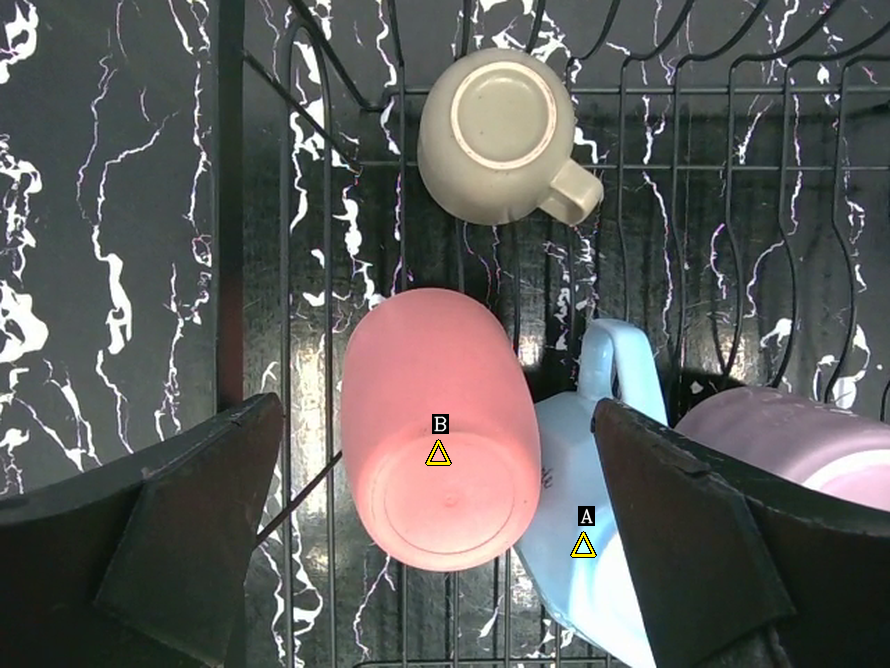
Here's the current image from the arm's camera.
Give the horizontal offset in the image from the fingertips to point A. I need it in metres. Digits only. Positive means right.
0.043

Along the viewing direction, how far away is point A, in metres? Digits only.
0.160

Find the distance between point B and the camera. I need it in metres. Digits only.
0.147

